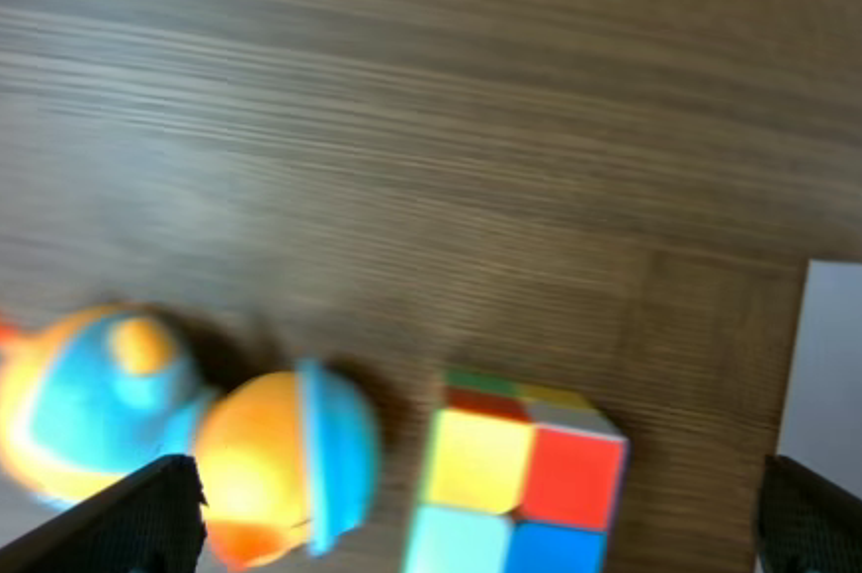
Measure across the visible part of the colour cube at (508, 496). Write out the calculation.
True span: about 5.1 cm
Edges: (422, 479), (612, 517)
Span in pixels = sqrt((612 - 422)^2 + (517 - 479)^2) = 194 px
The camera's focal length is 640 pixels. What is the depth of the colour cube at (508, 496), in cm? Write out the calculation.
Distance from the camera = focal length * true span / span in pixels = 640 * 5.1 / 194 = 16.8 cm
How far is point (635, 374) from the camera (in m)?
0.218
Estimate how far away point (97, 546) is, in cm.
7.1
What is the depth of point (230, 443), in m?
0.163
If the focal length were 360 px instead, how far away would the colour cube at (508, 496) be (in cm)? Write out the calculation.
Distance from the camera = focal length * true span / span in pixels = 360 * 5.1 / 194 = 9.5 cm
